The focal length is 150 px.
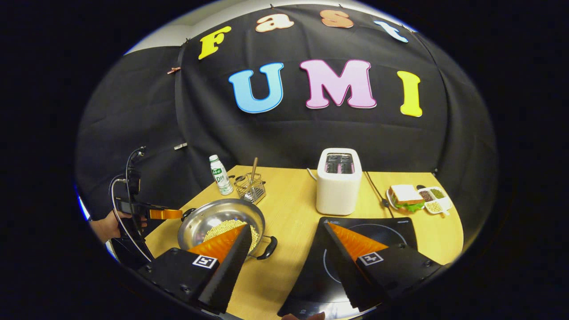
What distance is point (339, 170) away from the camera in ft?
1.253

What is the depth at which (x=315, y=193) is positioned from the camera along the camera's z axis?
54.7 centimetres

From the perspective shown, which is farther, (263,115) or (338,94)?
(263,115)

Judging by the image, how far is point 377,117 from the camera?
0.615 m

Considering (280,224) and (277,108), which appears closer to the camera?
(280,224)

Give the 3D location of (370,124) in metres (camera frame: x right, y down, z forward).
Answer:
(0.453, -0.235, 0.643)

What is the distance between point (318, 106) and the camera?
2.274 ft

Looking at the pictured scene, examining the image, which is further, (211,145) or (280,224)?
(211,145)

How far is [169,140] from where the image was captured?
31.62 inches

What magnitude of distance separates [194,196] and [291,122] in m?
1.022

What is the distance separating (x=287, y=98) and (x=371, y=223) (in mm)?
750

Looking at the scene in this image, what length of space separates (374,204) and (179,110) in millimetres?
1234

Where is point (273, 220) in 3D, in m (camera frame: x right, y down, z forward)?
(-0.038, 0.211, 0.433)

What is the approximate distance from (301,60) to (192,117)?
790 mm

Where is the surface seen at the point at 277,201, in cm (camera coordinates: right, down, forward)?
(-2.7, 16.3, 53.0)

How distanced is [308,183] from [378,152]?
18.02 inches

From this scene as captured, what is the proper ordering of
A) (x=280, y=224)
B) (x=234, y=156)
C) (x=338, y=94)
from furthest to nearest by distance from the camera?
(x=234, y=156), (x=338, y=94), (x=280, y=224)

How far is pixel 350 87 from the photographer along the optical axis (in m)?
0.599

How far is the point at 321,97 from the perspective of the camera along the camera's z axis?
669mm

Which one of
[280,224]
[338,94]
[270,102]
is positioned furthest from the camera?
[270,102]

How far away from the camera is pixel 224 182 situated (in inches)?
22.08

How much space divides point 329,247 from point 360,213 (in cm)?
36.8

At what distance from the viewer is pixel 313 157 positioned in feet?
2.672
